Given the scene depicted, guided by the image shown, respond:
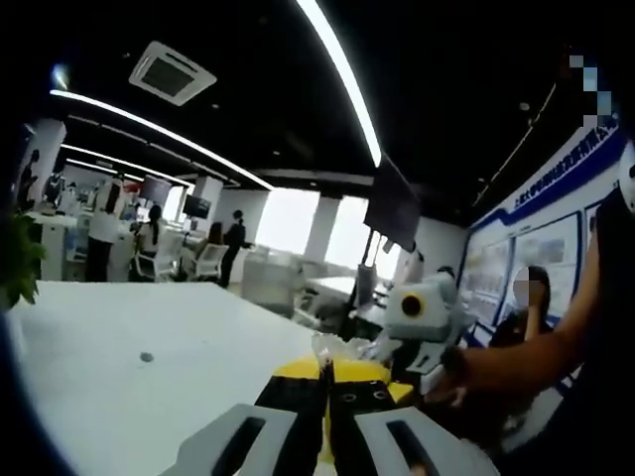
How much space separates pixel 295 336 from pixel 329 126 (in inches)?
113.05

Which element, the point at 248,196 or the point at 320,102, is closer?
the point at 320,102

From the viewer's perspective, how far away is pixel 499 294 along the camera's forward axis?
1.835 meters

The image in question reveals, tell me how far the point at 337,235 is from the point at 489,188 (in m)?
3.517

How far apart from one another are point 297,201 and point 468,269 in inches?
173.99

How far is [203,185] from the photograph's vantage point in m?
5.134

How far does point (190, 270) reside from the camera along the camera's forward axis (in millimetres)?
2720

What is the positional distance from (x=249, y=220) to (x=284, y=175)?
1.831m

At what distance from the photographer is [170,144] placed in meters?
3.231

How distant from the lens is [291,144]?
330.2cm

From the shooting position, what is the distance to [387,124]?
2.187 m

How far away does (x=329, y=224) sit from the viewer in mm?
5136

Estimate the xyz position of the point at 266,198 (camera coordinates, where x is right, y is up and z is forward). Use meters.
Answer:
(-1.749, 1.700, 5.596)

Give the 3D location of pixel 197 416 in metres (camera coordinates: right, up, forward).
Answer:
(-0.248, -0.299, 0.256)

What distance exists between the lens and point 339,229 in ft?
16.582

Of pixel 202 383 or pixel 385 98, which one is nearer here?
pixel 202 383

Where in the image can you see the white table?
(149, 387)

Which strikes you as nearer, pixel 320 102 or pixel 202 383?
pixel 202 383
